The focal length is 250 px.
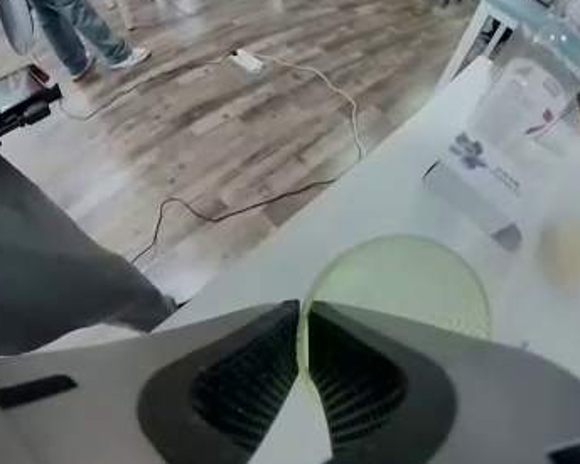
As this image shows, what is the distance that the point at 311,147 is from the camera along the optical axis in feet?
3.732

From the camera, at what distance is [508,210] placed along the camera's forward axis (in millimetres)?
183

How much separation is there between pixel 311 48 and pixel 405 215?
1.683 m

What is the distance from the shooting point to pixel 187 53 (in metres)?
1.351

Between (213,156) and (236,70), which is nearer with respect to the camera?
(213,156)

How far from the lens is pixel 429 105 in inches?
10.30

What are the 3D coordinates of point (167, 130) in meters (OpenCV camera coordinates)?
(-0.618, -0.484, 1.141)

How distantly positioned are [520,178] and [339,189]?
0.591ft

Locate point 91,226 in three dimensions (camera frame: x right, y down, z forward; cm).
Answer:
(-86.7, 0.8, 97.9)

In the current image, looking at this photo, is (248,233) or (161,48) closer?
(248,233)

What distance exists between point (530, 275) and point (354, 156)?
1.020 meters

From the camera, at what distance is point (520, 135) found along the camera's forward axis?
0.589 feet

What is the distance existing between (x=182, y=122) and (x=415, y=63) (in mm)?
1582

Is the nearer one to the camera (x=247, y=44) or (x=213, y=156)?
(x=213, y=156)

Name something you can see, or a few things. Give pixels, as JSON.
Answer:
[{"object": "cup", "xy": [405, 282]}]

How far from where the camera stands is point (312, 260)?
206 millimetres

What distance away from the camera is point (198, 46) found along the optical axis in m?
1.379

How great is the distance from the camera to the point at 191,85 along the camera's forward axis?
49.18 inches
